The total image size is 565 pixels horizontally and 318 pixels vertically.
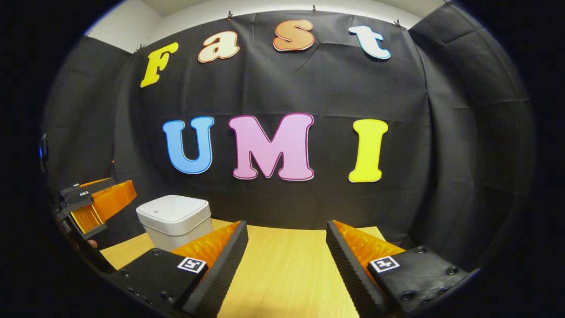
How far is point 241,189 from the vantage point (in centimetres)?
74.1

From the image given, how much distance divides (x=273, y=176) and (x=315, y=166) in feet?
0.609

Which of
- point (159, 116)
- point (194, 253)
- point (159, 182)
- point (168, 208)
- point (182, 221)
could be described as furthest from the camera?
point (159, 182)

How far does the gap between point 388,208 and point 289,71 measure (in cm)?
85.7

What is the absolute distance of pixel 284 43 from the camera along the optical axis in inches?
23.48

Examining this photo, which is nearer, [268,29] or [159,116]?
[268,29]

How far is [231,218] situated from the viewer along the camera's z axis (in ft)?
2.662

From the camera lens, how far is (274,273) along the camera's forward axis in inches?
17.90

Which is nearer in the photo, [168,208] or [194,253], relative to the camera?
[194,253]

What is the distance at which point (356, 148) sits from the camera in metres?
0.637

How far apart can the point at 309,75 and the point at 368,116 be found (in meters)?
0.310

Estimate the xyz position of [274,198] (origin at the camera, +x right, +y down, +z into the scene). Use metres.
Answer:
(-0.038, 0.202, 0.730)

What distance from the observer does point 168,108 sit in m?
0.666

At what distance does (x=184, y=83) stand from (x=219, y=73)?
207 mm

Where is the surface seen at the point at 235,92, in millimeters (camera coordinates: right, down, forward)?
(-204, -327, 653)

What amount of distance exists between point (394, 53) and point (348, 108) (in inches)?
19.19

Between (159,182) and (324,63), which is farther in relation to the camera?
(159,182)

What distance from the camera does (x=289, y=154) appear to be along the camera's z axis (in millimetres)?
670

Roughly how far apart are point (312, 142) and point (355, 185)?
0.287m

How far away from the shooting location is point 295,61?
0.603 meters

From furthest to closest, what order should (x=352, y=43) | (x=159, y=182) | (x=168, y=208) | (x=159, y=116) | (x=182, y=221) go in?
(x=159, y=182), (x=159, y=116), (x=352, y=43), (x=168, y=208), (x=182, y=221)

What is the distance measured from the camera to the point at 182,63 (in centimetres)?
61.7

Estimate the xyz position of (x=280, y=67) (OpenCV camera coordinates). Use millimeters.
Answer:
(-9, -441, 615)
